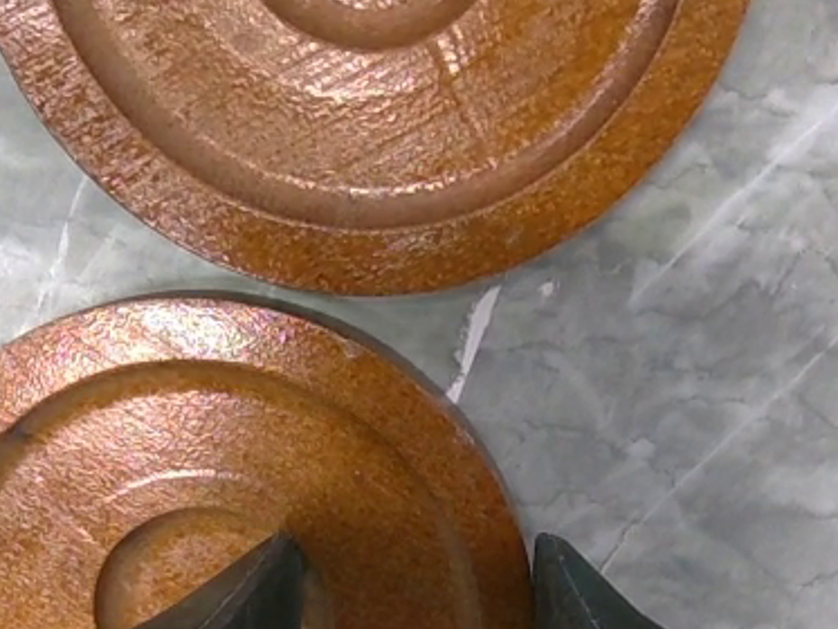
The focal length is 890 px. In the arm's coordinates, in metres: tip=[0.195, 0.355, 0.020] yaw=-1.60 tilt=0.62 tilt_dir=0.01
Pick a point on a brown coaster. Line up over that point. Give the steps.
Brown coaster: at (142, 439)
Spot straight below the gripper: (415, 557)
Error right in the picture ≈ -0.045 m
Error up in the picture ≈ 0.020 m
Picture right, in the arm's axes = (cos(yaw), sin(yaw)) = (cos(-1.60), sin(-1.60)) = (-0.029, -1.000)
Picture up, in the arm's axes = (-sin(yaw), cos(yaw)) = (1.000, -0.029)
Move = error right × picture right + error up × picture up = -0.045 × (-0.029, -1.000) + 0.020 × (1.000, -0.029) = (0.021, 0.044) m
Goal = tip + move = (0.195, 0.355) + (0.021, 0.044) = (0.216, 0.399) m
Length of the move = √(0.021² + 0.044²) = 0.049 m
Already lined up (within 0.02 m)? 0.049 ≥ 0.02, so no
